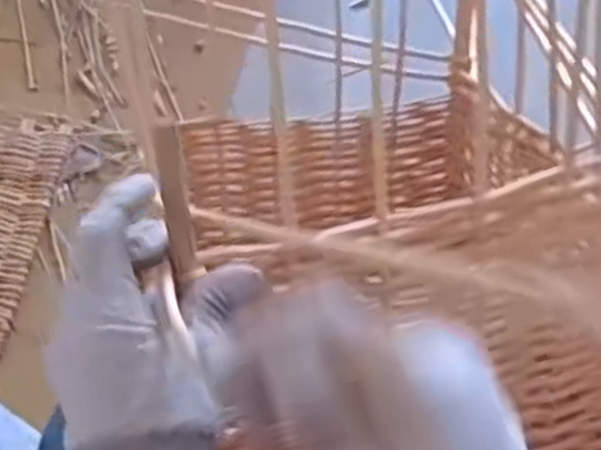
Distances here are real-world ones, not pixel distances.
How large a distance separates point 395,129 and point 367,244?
0.310m

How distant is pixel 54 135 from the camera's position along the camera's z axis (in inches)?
41.55

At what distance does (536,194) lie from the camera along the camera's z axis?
1.635 ft

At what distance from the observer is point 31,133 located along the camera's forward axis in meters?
1.057

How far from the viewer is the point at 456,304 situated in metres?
0.524

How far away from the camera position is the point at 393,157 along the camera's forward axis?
793 millimetres

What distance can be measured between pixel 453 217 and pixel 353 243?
0.057m

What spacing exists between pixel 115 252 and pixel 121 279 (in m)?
0.013

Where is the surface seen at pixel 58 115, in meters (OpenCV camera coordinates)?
(-0.295, -0.135, 1.071)

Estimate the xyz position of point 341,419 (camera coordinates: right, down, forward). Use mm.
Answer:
(13, 64, 304)

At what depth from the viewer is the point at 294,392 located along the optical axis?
31.2 centimetres

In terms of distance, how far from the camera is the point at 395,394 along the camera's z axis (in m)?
0.306

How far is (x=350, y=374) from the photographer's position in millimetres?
305

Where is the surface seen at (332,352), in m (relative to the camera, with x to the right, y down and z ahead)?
(0.010, 0.043, 0.306)

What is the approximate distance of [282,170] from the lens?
770 mm
